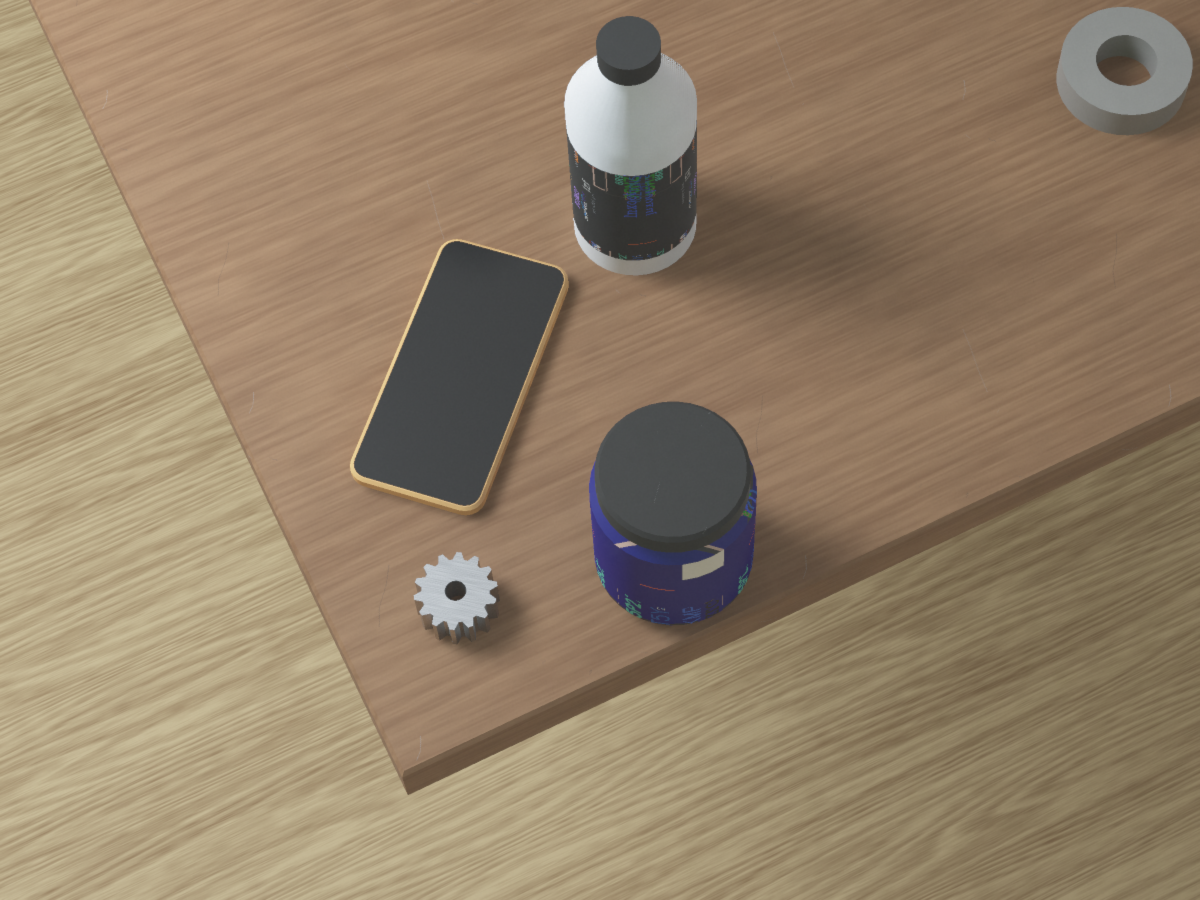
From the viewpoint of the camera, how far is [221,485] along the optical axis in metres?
2.042

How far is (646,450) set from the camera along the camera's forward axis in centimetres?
113.7

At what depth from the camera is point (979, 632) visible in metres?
1.964

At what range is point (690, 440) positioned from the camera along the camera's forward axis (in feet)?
3.735

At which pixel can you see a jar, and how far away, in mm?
(673,513), 1123 mm

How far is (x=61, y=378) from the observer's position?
6.857 feet

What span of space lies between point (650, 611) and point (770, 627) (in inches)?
31.30

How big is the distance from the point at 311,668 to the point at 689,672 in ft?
0.968

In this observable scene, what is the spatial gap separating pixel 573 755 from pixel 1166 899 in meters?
0.455

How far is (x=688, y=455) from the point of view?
1135mm

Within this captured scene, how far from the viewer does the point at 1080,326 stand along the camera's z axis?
1268mm

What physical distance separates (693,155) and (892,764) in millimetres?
811

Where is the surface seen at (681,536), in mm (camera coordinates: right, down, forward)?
(36, 38, 1118)

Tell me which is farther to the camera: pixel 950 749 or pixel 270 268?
pixel 950 749

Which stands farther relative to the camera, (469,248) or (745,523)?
(469,248)

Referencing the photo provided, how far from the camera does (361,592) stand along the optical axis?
121.7cm

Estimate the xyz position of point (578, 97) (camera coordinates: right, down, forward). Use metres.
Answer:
(-0.010, -0.167, 1.193)

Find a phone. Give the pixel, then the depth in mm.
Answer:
(460, 377), 1258 mm

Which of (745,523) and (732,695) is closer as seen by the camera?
(745,523)
